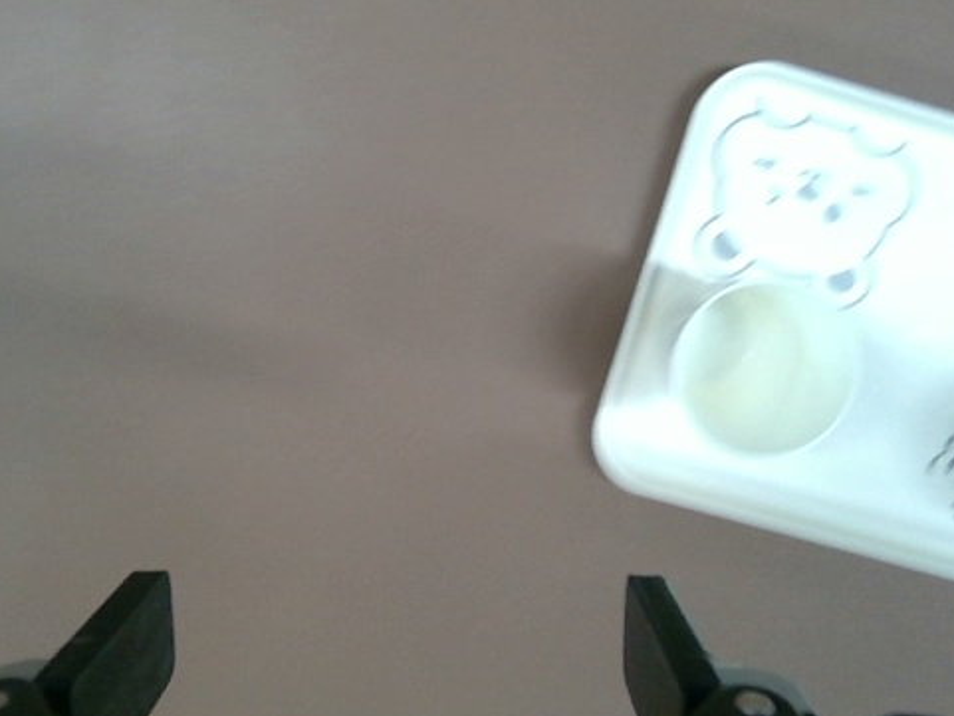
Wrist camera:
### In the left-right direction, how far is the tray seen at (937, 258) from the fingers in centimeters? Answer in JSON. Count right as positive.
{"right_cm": 25.7}

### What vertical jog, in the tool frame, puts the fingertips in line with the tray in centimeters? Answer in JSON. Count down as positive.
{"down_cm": -7.6}

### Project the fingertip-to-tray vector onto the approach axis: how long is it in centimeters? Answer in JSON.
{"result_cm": 22.7}

